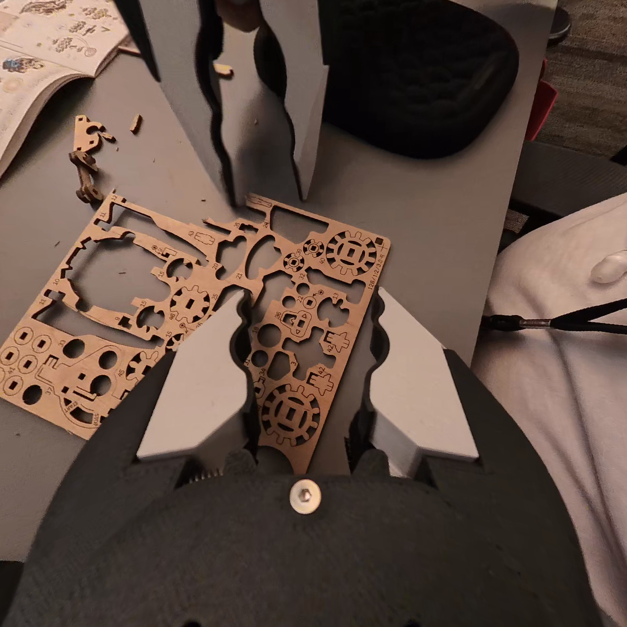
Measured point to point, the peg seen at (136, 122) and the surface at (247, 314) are 189 mm apart.
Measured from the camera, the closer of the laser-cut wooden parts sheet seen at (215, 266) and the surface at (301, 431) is the surface at (301, 431).
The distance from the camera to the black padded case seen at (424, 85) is 171 mm.
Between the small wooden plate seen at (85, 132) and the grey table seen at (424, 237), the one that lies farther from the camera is the small wooden plate.
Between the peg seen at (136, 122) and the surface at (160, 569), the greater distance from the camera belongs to the peg seen at (136, 122).
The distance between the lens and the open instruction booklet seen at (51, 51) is 221 mm.
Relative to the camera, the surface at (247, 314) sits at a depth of 125 mm.
